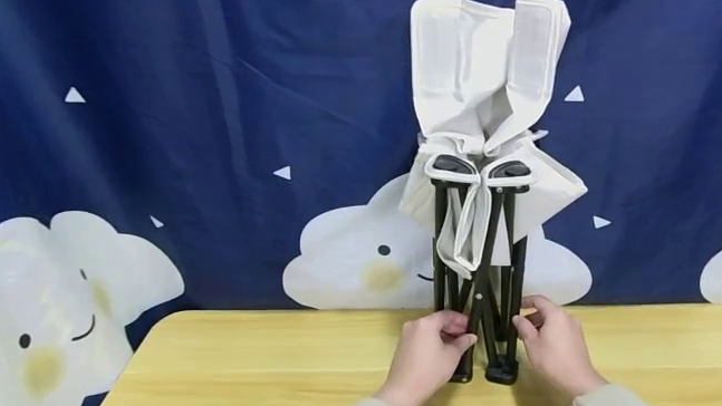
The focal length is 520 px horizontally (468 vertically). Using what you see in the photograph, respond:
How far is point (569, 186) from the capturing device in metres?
0.531

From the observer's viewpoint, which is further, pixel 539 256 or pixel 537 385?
pixel 539 256

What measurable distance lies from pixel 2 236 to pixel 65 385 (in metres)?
0.218

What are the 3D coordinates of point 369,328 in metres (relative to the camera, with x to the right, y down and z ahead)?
(0.016, 0.218, 0.816)

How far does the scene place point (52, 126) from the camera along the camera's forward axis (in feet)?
2.427

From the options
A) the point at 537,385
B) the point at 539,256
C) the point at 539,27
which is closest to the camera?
the point at 539,27

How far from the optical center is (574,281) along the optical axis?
75.9 cm

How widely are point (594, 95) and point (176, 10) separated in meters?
0.498

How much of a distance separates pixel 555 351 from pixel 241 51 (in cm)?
53.0

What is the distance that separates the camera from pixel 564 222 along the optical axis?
0.705m

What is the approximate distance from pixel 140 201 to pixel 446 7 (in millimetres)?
527

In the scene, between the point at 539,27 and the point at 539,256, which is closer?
the point at 539,27

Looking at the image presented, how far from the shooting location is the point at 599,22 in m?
0.577

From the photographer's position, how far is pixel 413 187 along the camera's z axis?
591mm

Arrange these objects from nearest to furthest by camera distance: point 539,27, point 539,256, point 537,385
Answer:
point 539,27
point 537,385
point 539,256

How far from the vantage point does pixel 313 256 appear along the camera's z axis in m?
0.785

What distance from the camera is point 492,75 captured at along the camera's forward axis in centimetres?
55.4

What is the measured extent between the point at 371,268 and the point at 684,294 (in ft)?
1.612

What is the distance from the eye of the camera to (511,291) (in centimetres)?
65.0

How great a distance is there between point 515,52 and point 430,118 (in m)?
0.117

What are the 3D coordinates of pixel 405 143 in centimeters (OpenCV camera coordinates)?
(5.9, -8.4, 67.7)

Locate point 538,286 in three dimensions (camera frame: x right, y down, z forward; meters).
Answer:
(0.273, 0.144, 0.770)
